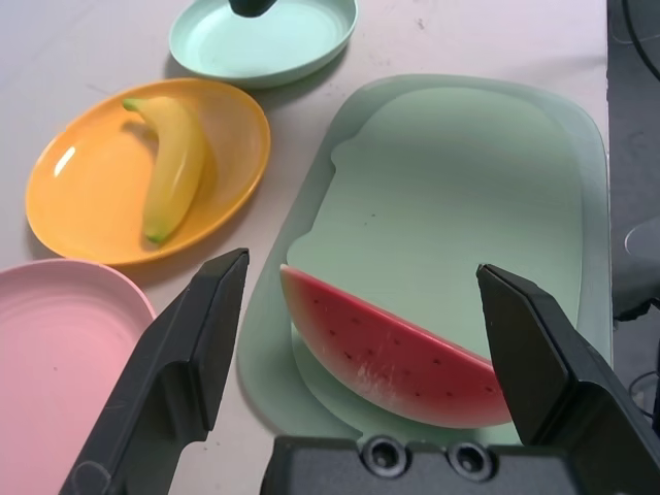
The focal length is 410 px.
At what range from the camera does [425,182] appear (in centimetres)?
31.1

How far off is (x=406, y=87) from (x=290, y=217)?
0.170 m

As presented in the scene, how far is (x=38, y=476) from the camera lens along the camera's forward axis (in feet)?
0.779

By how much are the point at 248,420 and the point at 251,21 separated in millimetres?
421

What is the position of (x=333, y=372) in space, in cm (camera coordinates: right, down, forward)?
(0.2, 6.5, 21.4)

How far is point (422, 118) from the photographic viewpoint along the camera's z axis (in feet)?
1.139

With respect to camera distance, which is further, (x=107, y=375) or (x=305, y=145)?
(x=305, y=145)

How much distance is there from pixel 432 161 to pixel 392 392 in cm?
19.2

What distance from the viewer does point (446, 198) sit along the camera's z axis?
30.0 centimetres

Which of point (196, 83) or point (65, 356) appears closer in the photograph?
point (65, 356)

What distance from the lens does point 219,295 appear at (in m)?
0.098

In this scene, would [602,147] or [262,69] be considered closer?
[602,147]

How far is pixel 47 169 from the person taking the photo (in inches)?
13.78

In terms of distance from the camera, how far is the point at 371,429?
0.224 meters

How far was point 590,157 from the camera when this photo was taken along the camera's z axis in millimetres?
302

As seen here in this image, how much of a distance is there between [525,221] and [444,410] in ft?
0.512

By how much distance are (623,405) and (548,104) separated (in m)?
0.330

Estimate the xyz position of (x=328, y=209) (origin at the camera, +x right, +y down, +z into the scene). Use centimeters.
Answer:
(-0.2, -3.0, 31.1)

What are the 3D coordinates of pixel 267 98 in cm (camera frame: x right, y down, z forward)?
(-6.1, -14.5, 39.1)

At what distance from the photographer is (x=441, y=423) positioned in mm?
192

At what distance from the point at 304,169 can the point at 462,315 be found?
0.172 m
